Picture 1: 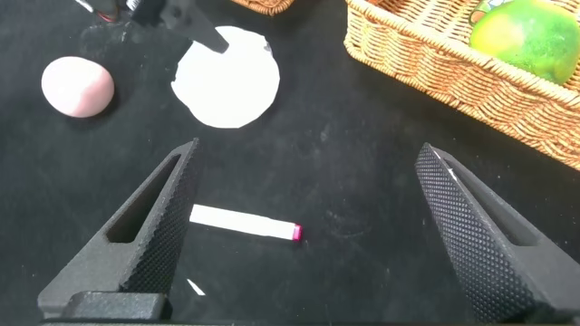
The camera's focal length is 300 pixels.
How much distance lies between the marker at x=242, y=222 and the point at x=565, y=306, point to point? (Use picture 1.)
22.2 centimetres
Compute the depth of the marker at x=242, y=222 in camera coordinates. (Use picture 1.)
26.0 centimetres
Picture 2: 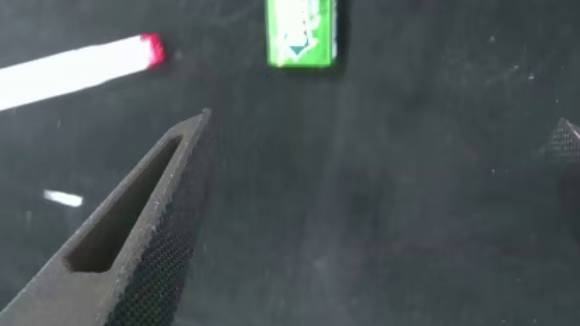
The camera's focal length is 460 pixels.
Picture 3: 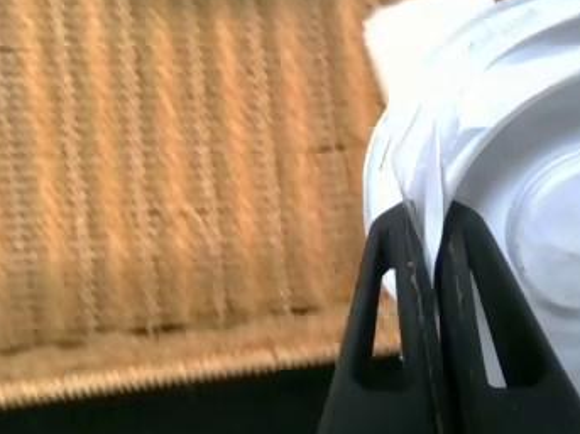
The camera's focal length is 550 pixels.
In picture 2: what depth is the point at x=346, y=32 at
20.8 centimetres
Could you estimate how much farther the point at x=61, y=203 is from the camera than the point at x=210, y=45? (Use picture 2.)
4.5 centimetres
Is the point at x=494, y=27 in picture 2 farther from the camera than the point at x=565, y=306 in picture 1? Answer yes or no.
yes
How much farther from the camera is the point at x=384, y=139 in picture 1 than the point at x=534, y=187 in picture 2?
4.8 centimetres
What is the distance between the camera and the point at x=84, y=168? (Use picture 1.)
32.4 centimetres
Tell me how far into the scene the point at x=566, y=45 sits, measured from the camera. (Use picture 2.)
19.4 centimetres
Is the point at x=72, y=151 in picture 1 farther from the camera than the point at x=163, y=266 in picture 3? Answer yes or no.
yes
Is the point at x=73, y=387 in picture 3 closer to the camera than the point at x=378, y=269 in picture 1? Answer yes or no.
yes
